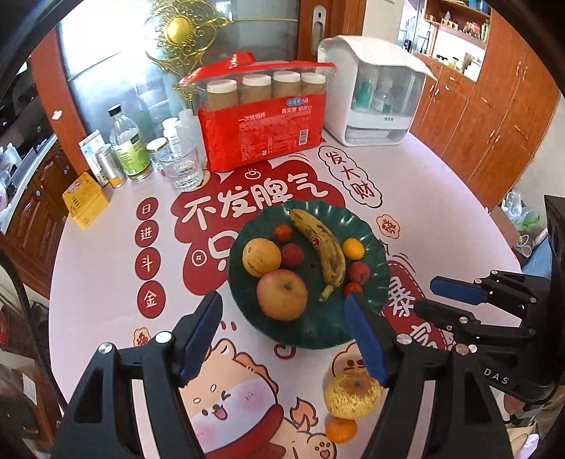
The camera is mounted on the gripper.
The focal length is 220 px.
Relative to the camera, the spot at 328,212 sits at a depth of 359 mm.
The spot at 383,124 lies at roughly 450 mm from the camera.
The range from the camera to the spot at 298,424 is 203 mm.
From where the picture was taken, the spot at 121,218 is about 373 mm away.
